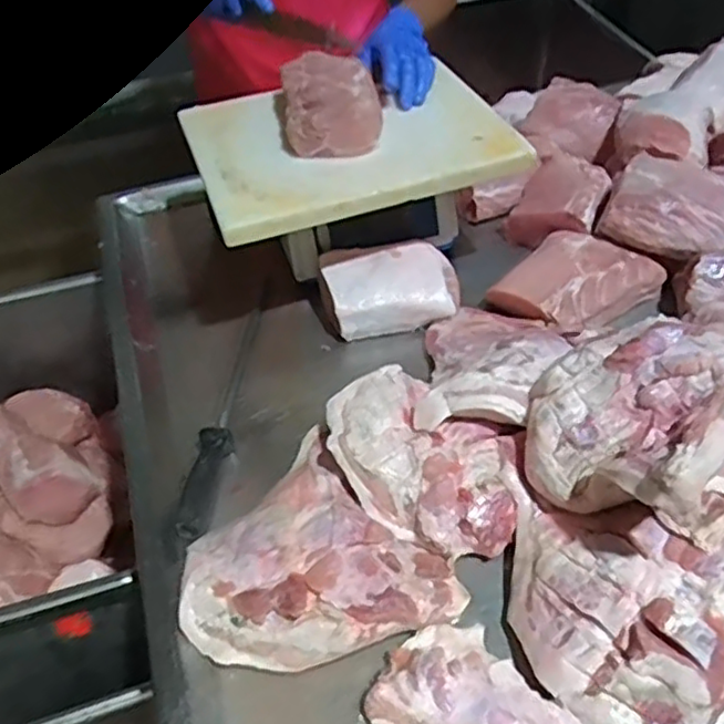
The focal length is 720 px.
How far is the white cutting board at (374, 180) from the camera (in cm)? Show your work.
Edge pixels: (209, 203), (515, 128)
Real span ≈ 39.1 cm
Span in the image = √((515 − 209)² + (203 − 128)²) = 315 px
Distance from the camera = focal length × real span ÷ span in the image = 720 × 39.1 ÷ 315 = 89.4 cm
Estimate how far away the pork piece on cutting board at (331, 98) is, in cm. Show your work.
Edge pixels: (322, 51), (322, 158)
Real span ≈ 13.1 cm
Span in the image = 158 − 51 = 107 px
Distance from the camera = focal length × real span ÷ span in the image = 720 × 13.1 ÷ 107 = 88.1 cm
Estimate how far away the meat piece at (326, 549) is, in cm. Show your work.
Edge pixels: (217, 664), (370, 516)
Real span ≈ 18.5 cm
Span in the image = √((370 − 217)² + (664 − 516)²) = 213 px
Distance from the camera = focal length × real span ÷ span in the image = 720 × 18.5 ÷ 213 = 62.5 cm
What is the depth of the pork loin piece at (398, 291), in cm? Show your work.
Edge pixels: (322, 300), (457, 277)
Real span ≈ 16.7 cm
Span in the image = √((457 − 322)² + (300 − 277)²) = 137 px
Distance from the camera = focal length × real span ÷ span in the image = 720 × 16.7 ÷ 137 = 87.8 cm
